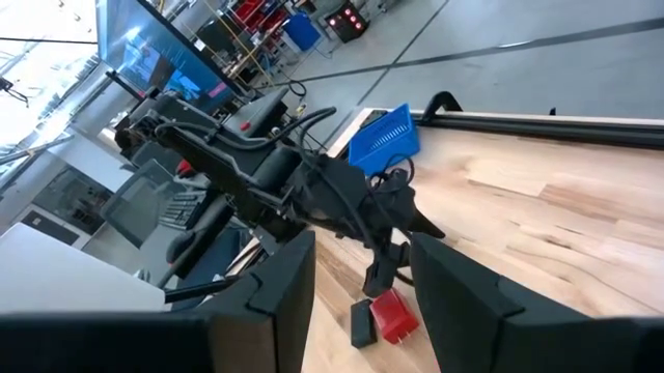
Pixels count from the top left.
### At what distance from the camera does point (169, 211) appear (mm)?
1417 mm

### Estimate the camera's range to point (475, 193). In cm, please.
51.4 cm

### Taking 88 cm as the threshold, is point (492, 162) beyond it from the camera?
no

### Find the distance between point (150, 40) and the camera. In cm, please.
96.7 cm

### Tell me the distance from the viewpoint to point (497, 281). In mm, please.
71 mm

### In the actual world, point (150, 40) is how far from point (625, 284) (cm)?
115.4 cm

